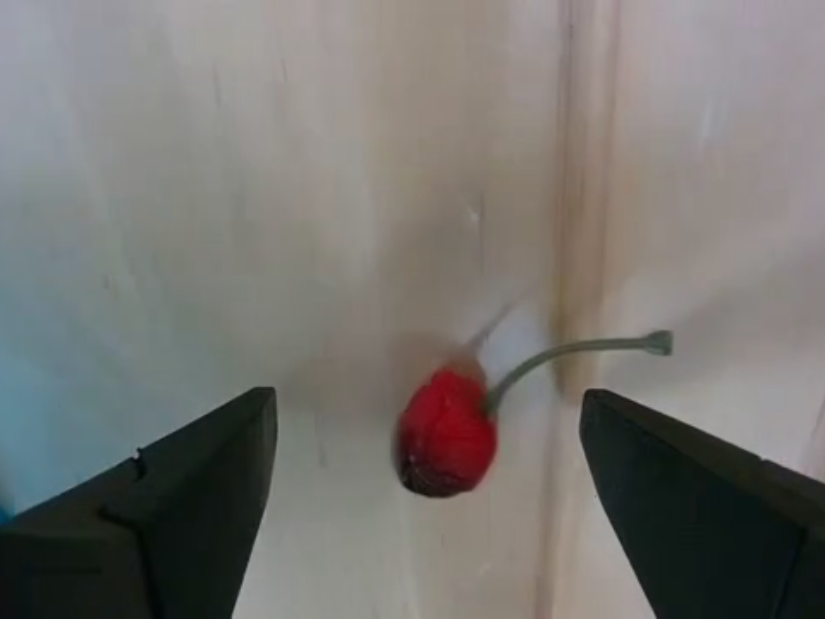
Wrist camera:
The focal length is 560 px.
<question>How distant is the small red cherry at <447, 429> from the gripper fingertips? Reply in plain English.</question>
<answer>The straight-line distance between the gripper tips and the small red cherry at <447, 429> is 0.7 centimeters.</answer>
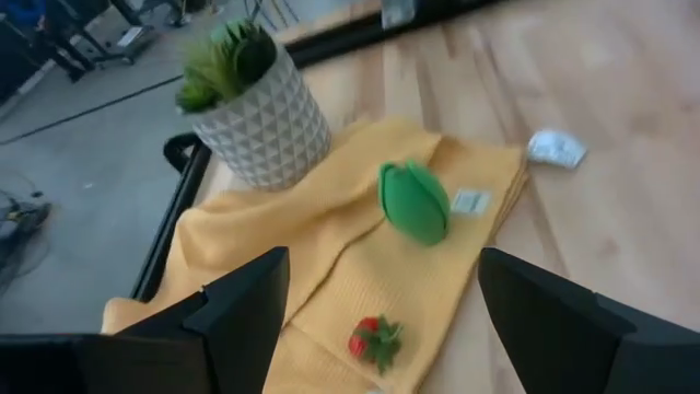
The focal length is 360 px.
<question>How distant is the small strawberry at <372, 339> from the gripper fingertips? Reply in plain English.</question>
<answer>The straight-line distance between the gripper tips and the small strawberry at <372, 339> is 16.5 centimeters.</answer>
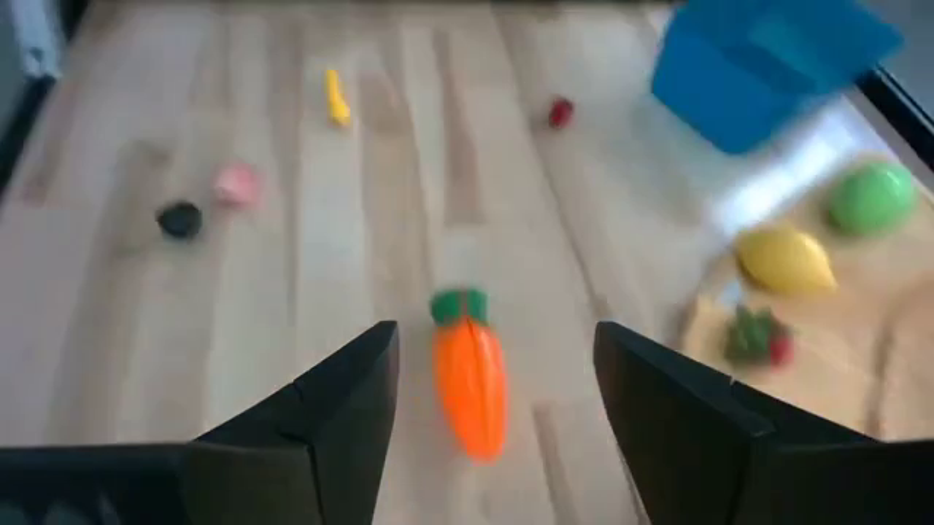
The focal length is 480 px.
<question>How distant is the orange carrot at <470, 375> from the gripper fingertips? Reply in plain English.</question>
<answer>The straight-line distance between the gripper tips and the orange carrot at <470, 375> is 13.8 centimeters.</answer>
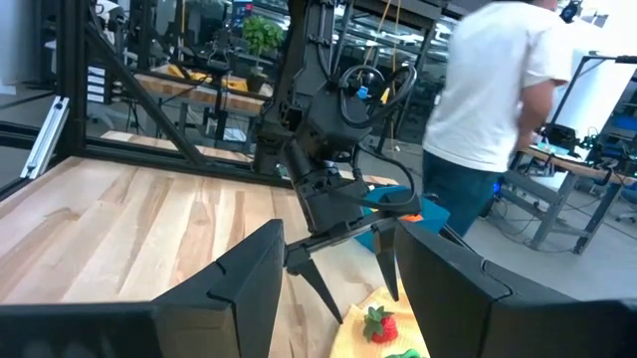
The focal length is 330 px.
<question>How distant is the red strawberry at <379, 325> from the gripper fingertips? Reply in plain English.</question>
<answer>The straight-line distance between the gripper tips and the red strawberry at <379, 325> is 27.7 centimeters.</answer>
